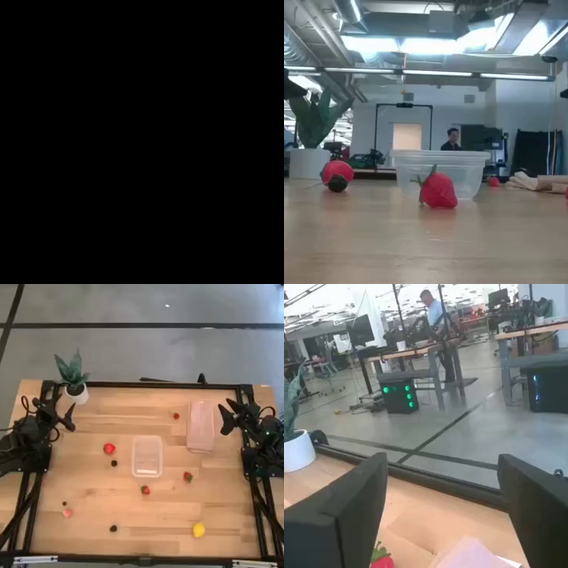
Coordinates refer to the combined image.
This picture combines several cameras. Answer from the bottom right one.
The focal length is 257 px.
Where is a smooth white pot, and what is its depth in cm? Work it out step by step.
Location: (292, 451)
Edges: (288, 441), (299, 469)
Size in pixels = √((299 − 288)² + (469 − 441)²) = 30 px
True size ≈ 7.4 cm
Distance from the camera = focal length × true size ÷ size in pixels = 257 × 7.4 ÷ 30 = 63.4 cm
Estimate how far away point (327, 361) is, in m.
4.395
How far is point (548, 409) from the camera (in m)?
2.763
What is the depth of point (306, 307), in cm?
407.9
